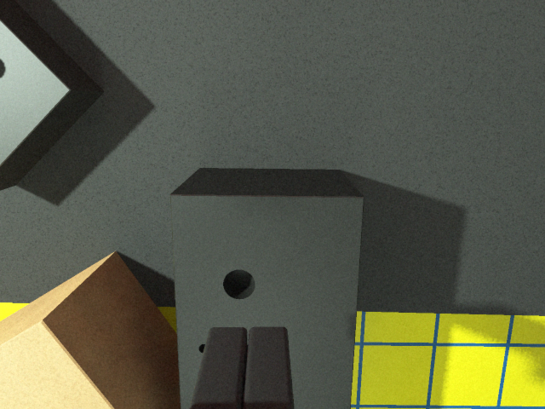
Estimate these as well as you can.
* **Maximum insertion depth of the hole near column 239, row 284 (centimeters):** 1.4
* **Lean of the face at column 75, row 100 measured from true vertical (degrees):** 0
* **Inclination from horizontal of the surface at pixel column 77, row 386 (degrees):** 0
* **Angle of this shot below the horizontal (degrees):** 76
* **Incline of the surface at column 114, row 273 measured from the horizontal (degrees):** 90
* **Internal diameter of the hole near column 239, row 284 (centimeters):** 1.6
